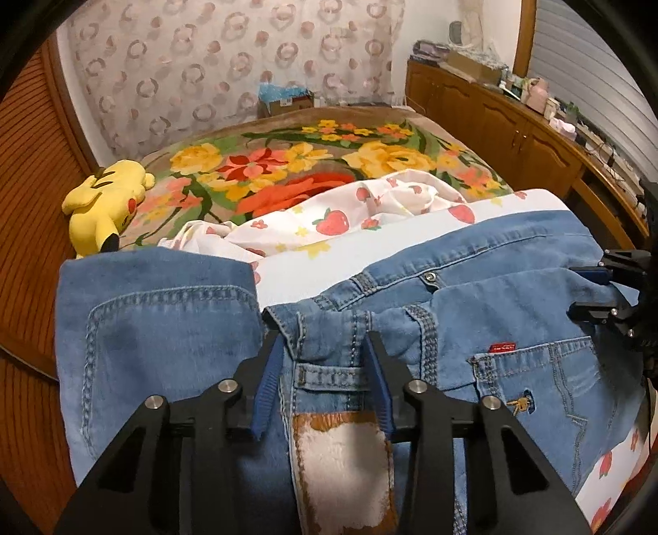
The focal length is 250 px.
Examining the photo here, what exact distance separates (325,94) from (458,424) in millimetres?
1838

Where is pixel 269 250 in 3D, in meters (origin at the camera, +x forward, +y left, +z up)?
(0.445, 0.094, 0.052)

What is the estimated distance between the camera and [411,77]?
1.35 m

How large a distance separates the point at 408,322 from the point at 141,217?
0.72 metres

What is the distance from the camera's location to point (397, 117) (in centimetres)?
96.6

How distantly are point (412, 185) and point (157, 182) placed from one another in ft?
2.50

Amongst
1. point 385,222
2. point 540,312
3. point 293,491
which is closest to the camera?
point 293,491

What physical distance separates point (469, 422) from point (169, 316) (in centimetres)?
12.8

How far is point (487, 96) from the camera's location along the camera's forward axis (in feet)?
3.02

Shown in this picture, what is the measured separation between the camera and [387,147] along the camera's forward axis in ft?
2.58

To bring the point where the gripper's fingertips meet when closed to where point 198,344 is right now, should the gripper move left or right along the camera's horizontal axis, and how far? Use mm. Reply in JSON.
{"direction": "left", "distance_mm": 55}

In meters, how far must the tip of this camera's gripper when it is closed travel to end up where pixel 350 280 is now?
0.04

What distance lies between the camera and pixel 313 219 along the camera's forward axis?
529 millimetres

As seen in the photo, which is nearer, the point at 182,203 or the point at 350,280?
the point at 350,280

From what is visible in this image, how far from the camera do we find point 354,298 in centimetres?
14.7

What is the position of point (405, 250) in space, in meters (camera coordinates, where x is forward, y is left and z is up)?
(0.177, -0.059, 0.021)

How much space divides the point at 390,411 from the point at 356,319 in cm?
5.9

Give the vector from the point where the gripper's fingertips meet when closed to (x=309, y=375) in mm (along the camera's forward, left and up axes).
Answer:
(-18, 6, -9)

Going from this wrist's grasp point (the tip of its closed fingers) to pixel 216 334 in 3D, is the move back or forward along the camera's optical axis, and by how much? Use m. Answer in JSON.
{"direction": "back", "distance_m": 0.021}

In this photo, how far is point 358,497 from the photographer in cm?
8.5

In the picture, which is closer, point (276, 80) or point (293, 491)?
point (293, 491)

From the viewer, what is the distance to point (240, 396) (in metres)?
0.07

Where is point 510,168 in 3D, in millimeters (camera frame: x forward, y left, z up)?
(1014, -1013, 600)

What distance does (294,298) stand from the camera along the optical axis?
0.573ft

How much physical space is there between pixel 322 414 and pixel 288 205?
1.798ft

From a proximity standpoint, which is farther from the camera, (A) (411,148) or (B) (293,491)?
(A) (411,148)

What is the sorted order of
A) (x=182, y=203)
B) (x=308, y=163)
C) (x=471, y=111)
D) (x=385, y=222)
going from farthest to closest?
(x=471, y=111) → (x=308, y=163) → (x=182, y=203) → (x=385, y=222)
